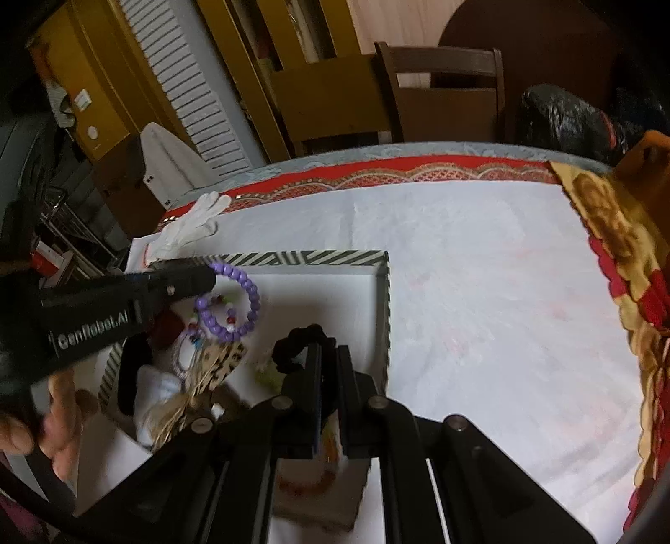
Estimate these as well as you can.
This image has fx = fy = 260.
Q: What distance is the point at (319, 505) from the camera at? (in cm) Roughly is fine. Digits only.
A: 14
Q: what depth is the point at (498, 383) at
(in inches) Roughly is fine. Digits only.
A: 6
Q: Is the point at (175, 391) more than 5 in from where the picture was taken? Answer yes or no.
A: yes
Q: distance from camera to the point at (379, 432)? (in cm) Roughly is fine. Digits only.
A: 7
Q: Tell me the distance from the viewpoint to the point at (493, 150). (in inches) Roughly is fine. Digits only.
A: 13
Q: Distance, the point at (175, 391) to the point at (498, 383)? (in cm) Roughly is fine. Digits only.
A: 30
